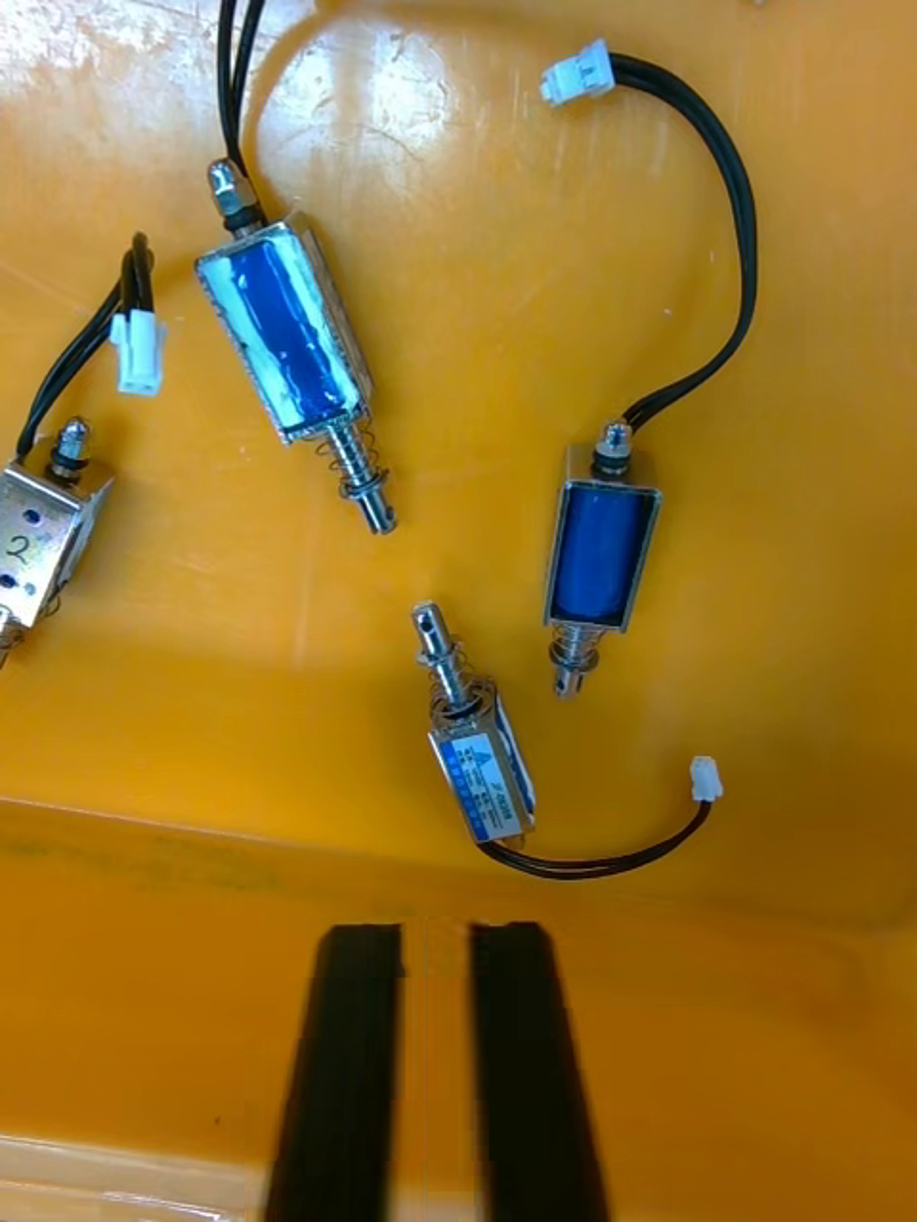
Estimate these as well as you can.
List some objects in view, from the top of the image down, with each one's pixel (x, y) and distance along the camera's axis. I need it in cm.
blue metal solenoid: [272, 289]; 10.7 cm
blue metal solenoid: [604, 526]; 12.3 cm

